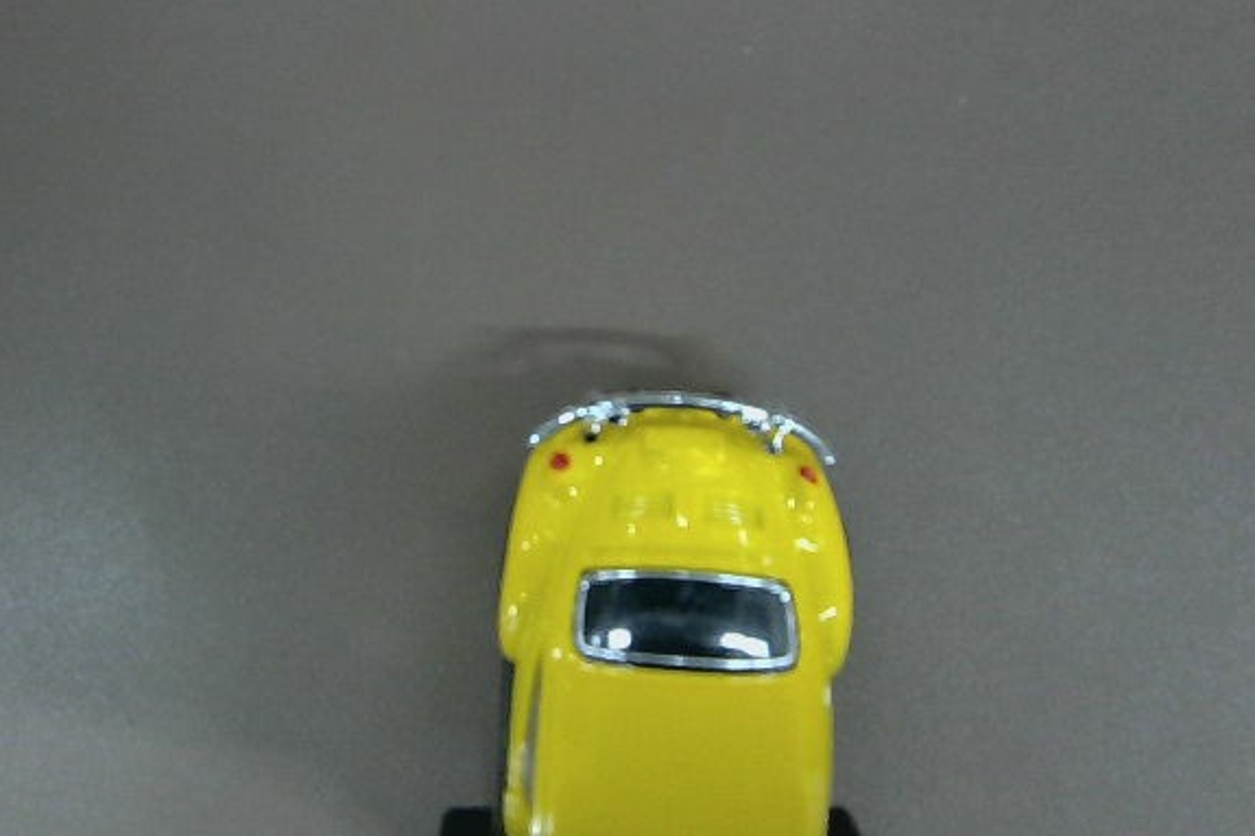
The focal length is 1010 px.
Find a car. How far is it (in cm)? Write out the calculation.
Pixel: (675, 596)
Edges: (498, 613), (852, 613)
Apparent size = 852 - 498 = 354 px
Physical size: about 4.6 cm
Depth = focal length * physical size / apparent size = 1010 * 4.6 / 354 = 13.1 cm
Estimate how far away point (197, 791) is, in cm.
17.9
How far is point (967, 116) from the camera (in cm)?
17.2
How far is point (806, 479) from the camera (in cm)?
14.0
